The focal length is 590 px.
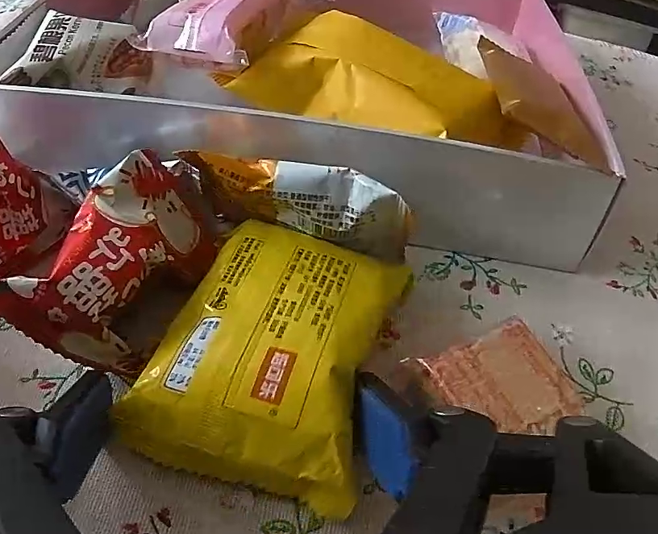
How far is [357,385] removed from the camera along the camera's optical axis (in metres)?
0.146

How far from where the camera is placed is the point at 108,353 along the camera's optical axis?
0.497 feet

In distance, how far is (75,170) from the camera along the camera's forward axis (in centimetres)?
20.7

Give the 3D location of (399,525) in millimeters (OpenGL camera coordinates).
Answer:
(9, -31, -67)

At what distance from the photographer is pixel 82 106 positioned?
0.188 m

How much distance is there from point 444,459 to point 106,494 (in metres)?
0.098

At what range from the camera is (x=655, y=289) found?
0.708ft

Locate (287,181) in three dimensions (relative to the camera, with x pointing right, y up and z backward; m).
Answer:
(-0.012, 0.025, -0.172)

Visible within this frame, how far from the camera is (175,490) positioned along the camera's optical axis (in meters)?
0.144

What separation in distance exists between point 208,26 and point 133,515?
176mm

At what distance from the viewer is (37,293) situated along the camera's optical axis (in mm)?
140

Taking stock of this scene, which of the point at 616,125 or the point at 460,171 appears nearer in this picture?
the point at 460,171

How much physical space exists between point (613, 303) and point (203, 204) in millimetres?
152

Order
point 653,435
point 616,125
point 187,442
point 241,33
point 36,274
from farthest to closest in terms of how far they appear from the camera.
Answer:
point 616,125
point 241,33
point 36,274
point 653,435
point 187,442

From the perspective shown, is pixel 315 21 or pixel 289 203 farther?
pixel 315 21

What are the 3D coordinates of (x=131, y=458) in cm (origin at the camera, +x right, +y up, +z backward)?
(-5.1, -5.2, -14.8)

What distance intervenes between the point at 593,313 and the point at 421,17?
218 mm

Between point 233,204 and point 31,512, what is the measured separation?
0.417 feet

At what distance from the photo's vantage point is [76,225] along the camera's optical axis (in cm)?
15.7

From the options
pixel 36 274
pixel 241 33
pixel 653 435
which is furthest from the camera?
pixel 241 33

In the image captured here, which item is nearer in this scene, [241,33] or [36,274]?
[36,274]

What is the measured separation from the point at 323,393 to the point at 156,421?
0.136 ft

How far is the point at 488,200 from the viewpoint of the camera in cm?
19.8
